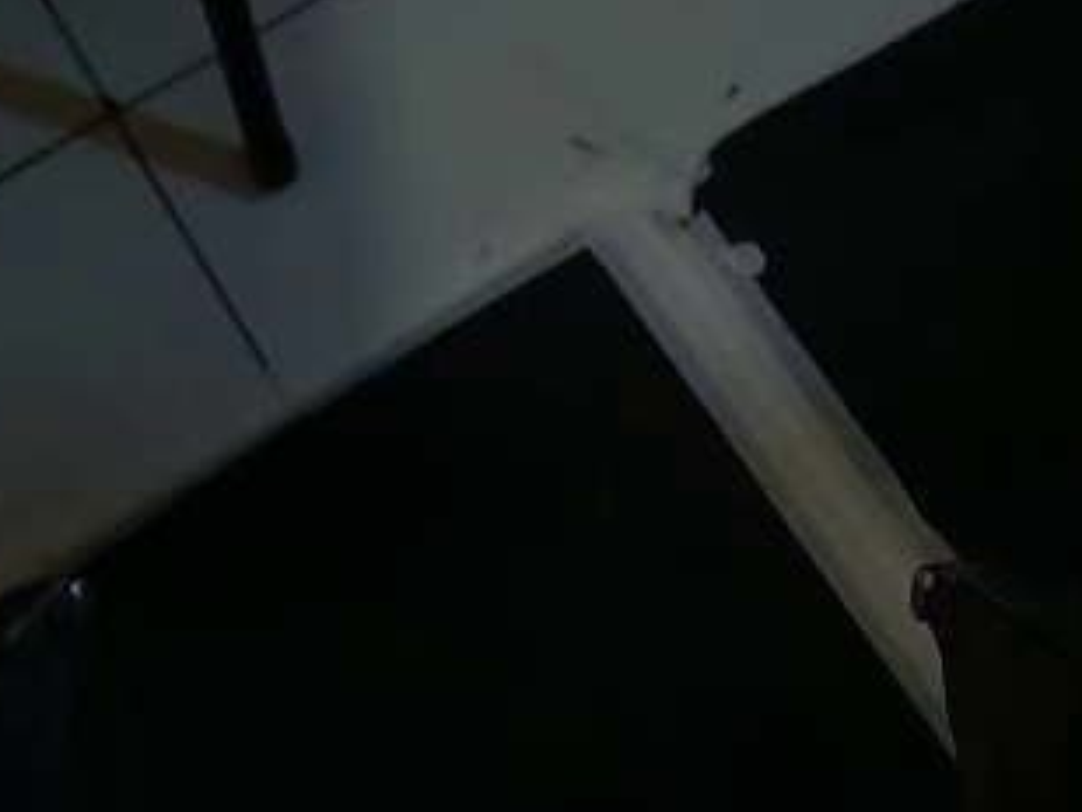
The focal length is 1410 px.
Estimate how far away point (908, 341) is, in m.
0.730
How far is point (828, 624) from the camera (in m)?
0.706
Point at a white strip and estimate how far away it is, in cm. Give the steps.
Position in the image: (681, 274)
Opposite edges: (767, 491), (859, 427)
Span in pixels = √((859 - 767)² + (491 - 427)²) = 112 px
Actual span ≈ 5.8 cm
Depth = focal length × actual span / span in pixels = 1410 × 5.8 / 112 = 73.0 cm
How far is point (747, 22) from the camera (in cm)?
76.3
